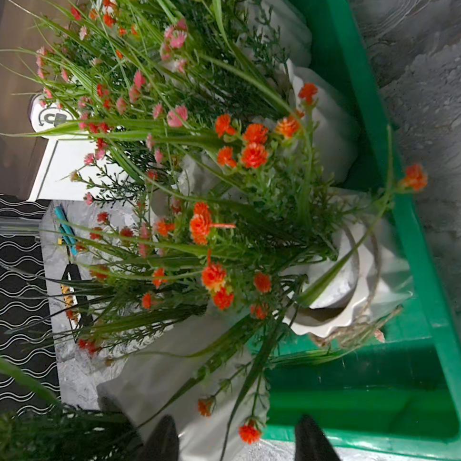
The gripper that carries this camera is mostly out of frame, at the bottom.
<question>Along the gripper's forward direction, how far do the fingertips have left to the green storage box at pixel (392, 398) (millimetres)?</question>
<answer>98</answer>
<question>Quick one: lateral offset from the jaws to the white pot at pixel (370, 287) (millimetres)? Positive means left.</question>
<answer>-72</answer>
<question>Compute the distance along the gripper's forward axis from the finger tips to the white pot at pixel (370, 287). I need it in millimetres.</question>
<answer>89</answer>
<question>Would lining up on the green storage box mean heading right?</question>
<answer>yep</answer>
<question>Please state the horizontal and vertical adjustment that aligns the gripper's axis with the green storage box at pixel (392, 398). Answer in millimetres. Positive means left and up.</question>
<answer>(-108, -99)</answer>
